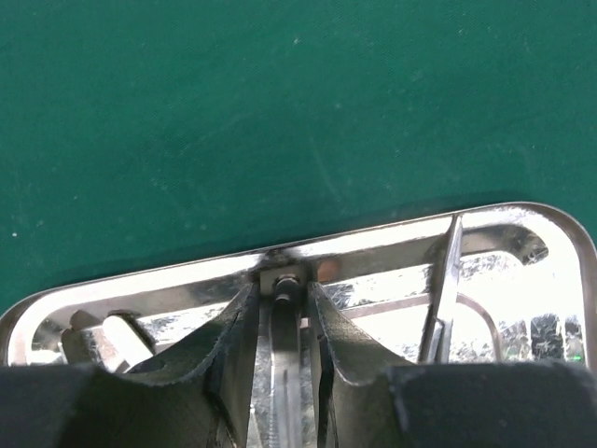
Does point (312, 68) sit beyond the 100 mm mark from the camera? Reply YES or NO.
YES.
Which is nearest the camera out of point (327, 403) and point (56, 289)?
Point (327, 403).
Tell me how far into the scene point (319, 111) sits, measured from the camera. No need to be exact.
Around 138 mm.
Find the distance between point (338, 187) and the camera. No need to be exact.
Around 142 mm.
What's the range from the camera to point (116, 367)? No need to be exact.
Around 151 mm.
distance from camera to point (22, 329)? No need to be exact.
Around 150 mm.
